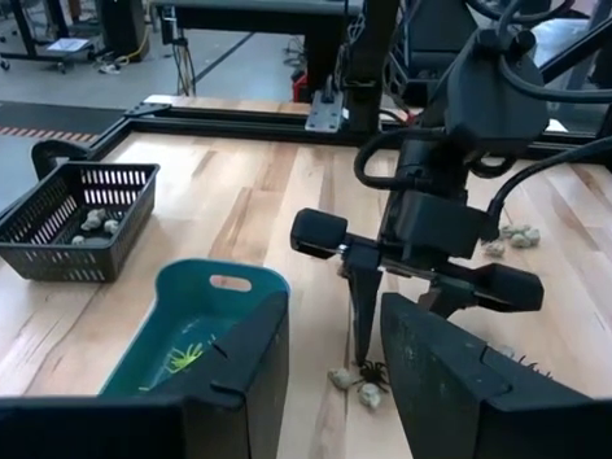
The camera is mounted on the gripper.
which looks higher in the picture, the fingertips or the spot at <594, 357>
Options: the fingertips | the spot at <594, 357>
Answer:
the fingertips
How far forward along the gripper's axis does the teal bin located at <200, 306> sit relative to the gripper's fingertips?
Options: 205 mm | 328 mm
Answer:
205 mm
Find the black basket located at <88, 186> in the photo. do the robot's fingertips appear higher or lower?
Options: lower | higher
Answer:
lower
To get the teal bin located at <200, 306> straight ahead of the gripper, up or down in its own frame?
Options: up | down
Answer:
down
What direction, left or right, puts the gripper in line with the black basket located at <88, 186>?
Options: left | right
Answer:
left
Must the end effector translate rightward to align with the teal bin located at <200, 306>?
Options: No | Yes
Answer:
No
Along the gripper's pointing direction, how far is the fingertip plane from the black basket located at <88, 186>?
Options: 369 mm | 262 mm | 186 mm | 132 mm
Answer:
369 mm
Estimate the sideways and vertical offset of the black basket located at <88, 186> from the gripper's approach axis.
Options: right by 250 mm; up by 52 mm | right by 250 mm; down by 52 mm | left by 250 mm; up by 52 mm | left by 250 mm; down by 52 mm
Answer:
left by 250 mm; down by 52 mm
